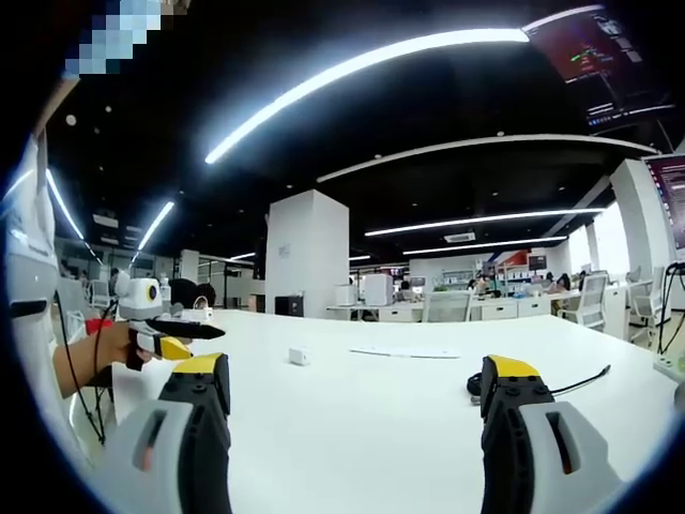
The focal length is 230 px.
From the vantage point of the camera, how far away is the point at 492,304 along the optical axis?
205.0 cm

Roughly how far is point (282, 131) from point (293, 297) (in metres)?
2.170

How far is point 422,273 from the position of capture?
5.195m

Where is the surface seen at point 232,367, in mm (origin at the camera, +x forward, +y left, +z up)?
(374, 247, -218)

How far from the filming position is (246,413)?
211 millimetres

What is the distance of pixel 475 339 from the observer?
1.950ft

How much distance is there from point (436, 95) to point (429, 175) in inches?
62.10

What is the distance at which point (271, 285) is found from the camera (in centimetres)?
348.0

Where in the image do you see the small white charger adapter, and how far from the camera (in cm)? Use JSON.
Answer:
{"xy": [297, 356], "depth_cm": 46.9}

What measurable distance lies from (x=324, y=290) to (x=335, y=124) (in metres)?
2.317

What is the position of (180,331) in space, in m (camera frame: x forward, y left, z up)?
(0.263, 0.272, -0.111)

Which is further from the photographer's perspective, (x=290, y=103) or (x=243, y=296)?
(x=243, y=296)

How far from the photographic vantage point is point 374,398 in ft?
0.930

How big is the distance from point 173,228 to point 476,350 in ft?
21.003

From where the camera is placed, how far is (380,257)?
17.758 ft

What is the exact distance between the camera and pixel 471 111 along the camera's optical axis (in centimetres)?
188.3

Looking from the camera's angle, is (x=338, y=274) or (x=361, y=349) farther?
(x=338, y=274)
